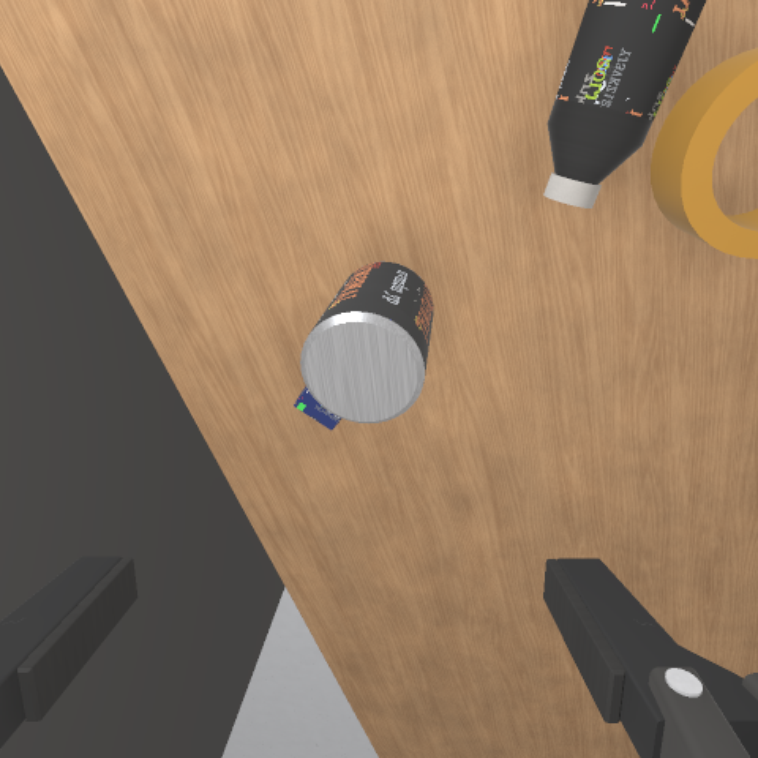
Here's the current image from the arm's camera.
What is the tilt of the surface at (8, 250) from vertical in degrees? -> ~0 degrees
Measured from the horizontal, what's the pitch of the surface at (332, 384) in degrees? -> ~0 degrees
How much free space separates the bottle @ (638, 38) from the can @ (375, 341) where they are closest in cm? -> ~9.7 centimetres
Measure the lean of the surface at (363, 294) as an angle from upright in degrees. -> ~0 degrees
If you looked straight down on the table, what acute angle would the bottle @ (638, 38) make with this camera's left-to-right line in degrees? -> ~79 degrees
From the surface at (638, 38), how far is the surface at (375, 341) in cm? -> ~19.4 centimetres
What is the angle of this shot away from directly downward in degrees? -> ~31 degrees
